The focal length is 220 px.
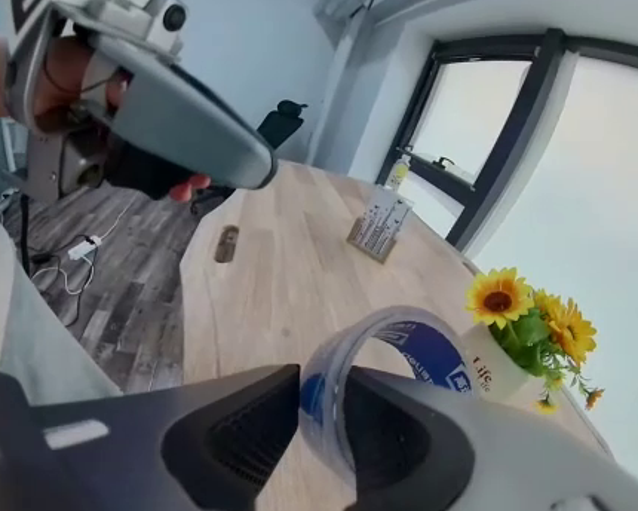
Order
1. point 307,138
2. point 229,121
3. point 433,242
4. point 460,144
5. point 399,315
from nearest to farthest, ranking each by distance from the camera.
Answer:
point 229,121 < point 399,315 < point 433,242 < point 460,144 < point 307,138

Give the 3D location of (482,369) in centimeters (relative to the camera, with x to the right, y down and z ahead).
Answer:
(22.8, 15.9, 25.0)

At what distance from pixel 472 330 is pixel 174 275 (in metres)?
1.377

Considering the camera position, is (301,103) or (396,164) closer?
(396,164)

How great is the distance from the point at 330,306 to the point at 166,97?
1.016 feet

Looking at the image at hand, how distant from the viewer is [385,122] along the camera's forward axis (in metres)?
1.448

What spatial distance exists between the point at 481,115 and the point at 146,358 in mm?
1968

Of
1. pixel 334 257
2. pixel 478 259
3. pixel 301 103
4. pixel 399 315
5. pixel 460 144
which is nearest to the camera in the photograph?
pixel 399 315

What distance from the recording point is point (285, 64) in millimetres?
1808

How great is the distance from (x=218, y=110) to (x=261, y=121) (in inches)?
98.63

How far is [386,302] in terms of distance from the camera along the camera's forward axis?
0.378 m

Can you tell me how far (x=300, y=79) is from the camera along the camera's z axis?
1914mm

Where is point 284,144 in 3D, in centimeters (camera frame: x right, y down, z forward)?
(-38.4, -121.2, 229.4)

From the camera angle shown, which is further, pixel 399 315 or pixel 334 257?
pixel 334 257

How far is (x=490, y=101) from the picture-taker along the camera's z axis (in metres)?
0.837

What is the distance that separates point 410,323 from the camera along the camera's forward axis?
4.57 inches

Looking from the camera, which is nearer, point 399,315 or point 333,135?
point 399,315

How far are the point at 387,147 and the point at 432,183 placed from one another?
1.825 ft

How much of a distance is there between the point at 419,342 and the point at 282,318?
0.662ft

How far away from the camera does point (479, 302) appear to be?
250 millimetres

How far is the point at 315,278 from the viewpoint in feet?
1.231

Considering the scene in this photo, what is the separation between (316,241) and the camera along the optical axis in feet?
1.562

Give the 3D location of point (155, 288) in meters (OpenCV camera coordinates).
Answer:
(-0.879, 0.178, 1.042)
